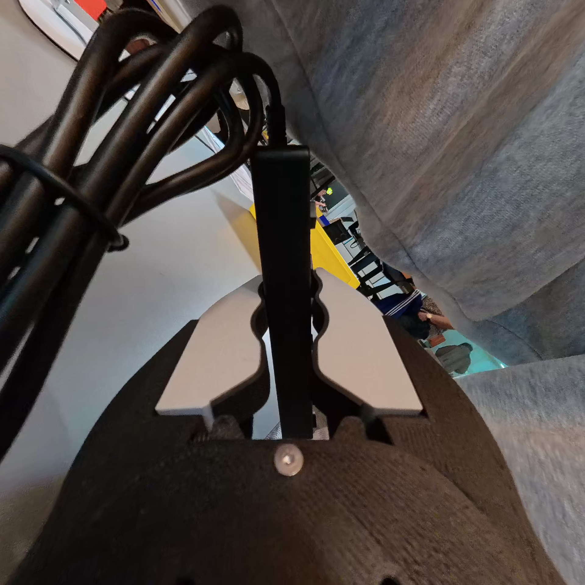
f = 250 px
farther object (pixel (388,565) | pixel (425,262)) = Pixel (425,262)
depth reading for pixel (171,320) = 18.2 centimeters
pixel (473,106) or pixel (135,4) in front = Pixel (473,106)
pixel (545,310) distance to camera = 15.7 centimeters
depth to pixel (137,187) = 6.3 centimeters
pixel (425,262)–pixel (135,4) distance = 486.4 centimeters
